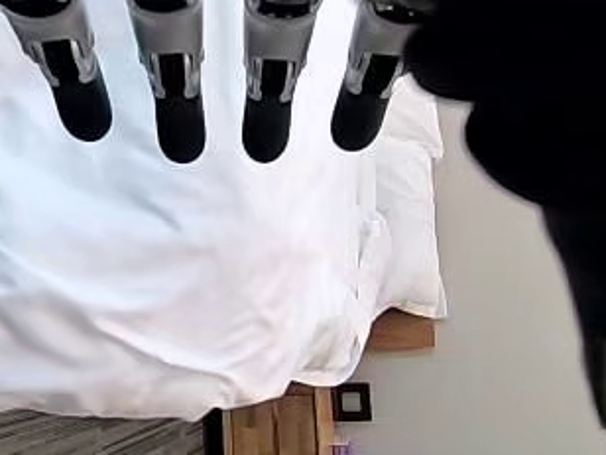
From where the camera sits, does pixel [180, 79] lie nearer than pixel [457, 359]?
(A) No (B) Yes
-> (B) Yes
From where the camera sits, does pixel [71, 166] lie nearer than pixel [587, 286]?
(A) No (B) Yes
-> (A) No
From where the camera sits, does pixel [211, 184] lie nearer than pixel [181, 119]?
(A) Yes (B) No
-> (B) No
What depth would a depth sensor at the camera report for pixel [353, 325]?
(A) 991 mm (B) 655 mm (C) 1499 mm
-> (A) 991 mm
